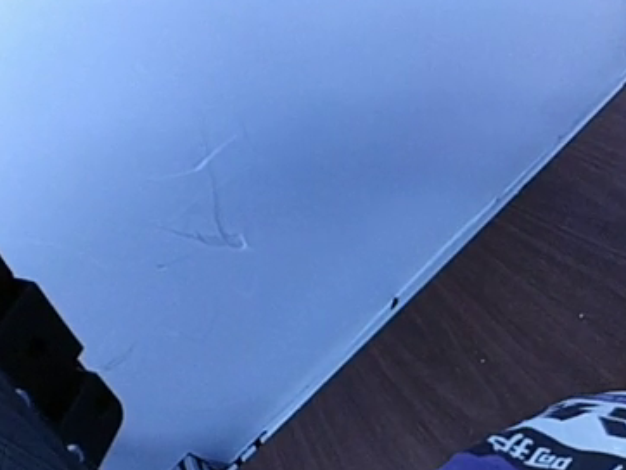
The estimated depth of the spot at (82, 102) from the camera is 0.429 m.
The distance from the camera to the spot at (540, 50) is 0.544 m.
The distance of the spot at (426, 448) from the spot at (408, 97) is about 0.306 m.
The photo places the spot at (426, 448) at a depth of 0.423 m.
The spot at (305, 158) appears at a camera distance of 0.513 m.
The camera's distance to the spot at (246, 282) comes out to 0.543 m.
